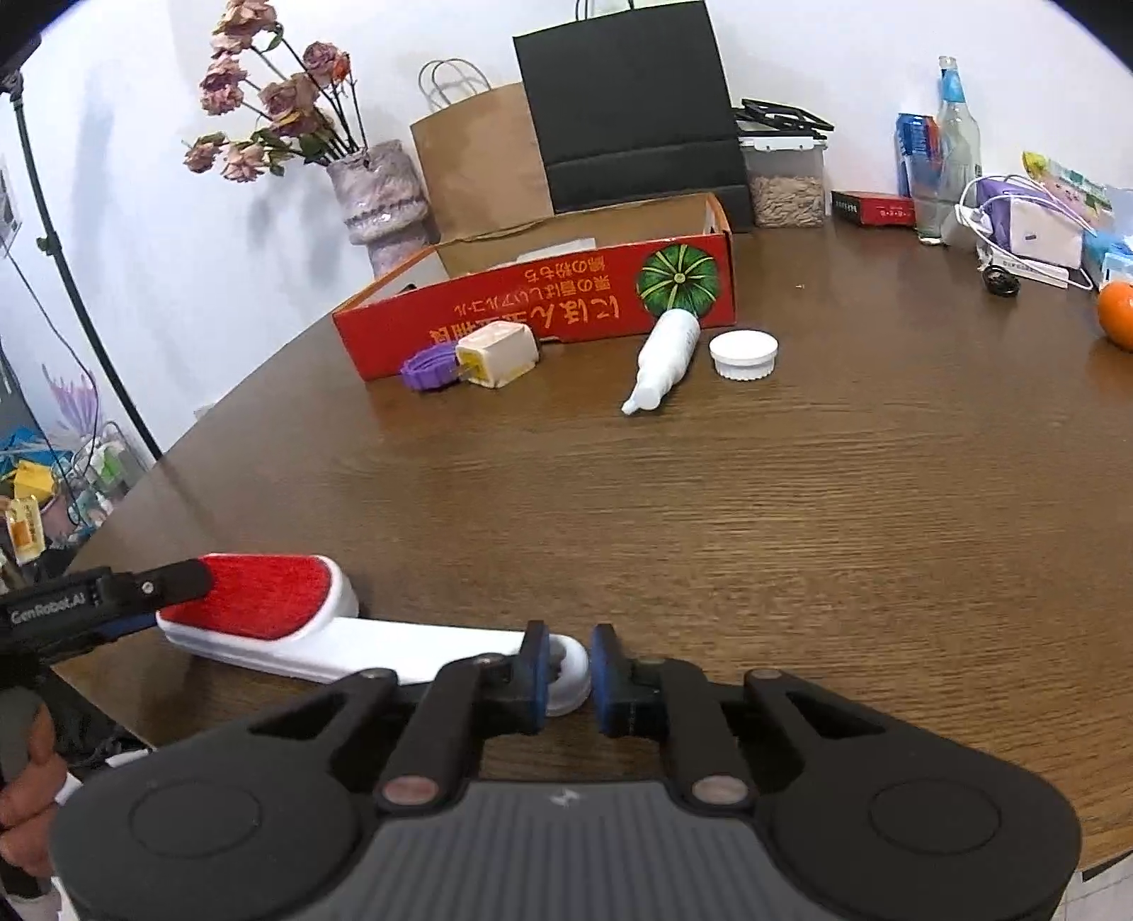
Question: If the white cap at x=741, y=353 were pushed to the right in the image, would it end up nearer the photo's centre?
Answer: No.

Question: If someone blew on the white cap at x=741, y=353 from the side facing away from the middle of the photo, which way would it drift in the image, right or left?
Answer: Left.

